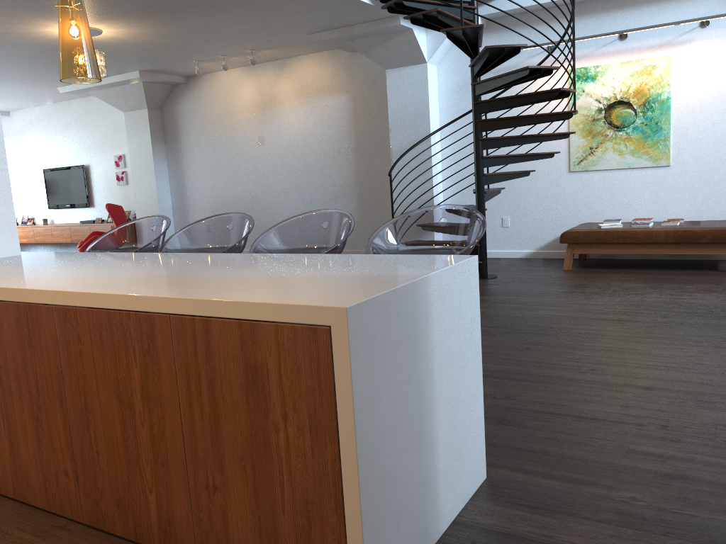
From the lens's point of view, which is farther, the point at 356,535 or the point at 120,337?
the point at 120,337

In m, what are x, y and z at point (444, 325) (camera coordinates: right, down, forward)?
(0.26, 0.17, 2.02)

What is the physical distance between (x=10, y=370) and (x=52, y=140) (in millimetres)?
11726

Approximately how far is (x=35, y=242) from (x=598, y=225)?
10.8m

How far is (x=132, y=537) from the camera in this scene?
211 cm

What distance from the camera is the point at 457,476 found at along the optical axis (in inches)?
84.6

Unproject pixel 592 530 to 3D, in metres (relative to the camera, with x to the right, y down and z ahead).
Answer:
(0.73, 0.83, 2.01)

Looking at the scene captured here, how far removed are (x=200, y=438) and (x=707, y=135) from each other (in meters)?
6.82

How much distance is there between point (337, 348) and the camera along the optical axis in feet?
5.07

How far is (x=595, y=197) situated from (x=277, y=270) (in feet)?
20.4

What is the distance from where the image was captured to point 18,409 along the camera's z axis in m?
2.34

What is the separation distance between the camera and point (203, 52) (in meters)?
8.60

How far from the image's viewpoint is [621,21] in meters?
7.08

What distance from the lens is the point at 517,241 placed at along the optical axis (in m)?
8.08

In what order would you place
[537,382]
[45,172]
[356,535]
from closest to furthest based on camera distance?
1. [356,535]
2. [537,382]
3. [45,172]

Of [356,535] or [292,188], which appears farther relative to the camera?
[292,188]

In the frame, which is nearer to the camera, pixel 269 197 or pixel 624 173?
pixel 624 173

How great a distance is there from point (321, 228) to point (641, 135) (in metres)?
5.38

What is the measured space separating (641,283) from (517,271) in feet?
4.77

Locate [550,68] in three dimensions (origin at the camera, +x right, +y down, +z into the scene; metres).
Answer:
(1.70, -1.85, 5.70)

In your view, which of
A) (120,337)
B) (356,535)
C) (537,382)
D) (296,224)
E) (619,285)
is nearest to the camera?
(356,535)

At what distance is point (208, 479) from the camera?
73.5 inches

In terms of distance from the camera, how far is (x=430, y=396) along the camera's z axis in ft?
6.38
